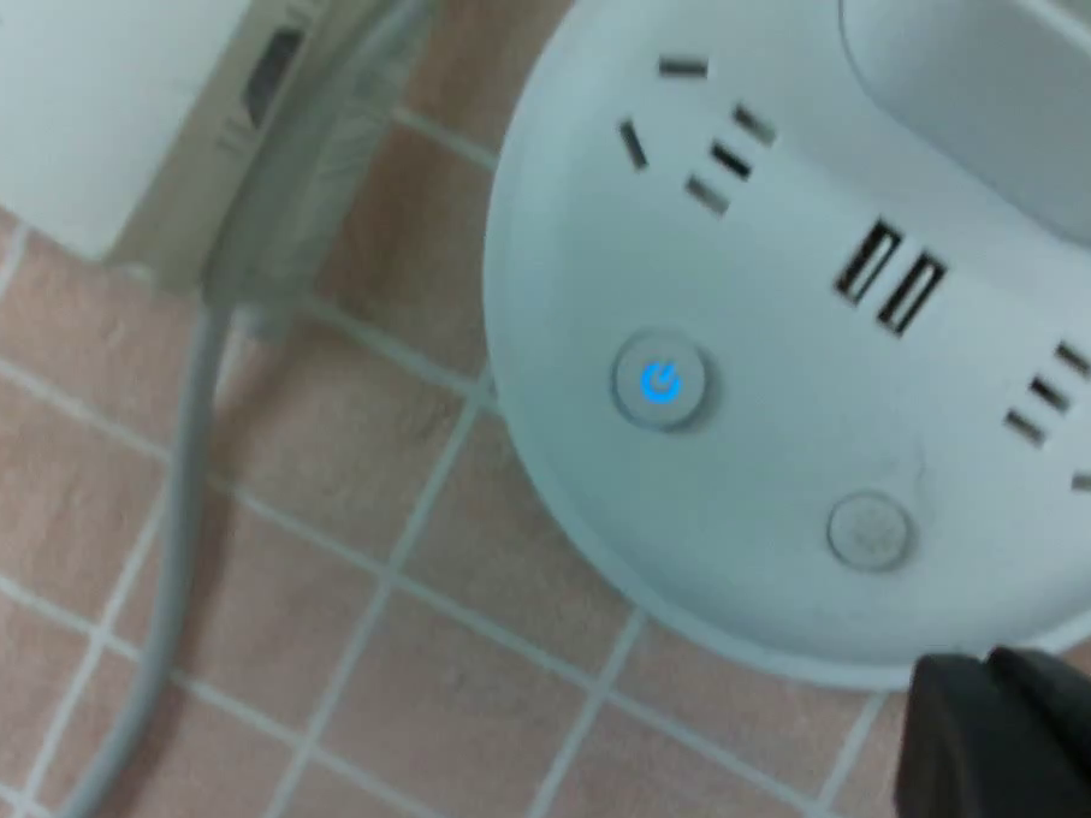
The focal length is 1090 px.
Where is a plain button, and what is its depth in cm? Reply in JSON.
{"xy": [871, 529], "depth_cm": 17.9}
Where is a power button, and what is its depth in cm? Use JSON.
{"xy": [658, 384], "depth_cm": 17.9}
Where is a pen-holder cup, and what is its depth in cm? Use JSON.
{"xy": [1067, 110], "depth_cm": 13.3}
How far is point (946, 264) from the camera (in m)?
0.18
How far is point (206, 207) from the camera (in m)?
0.19
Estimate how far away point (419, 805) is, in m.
0.22
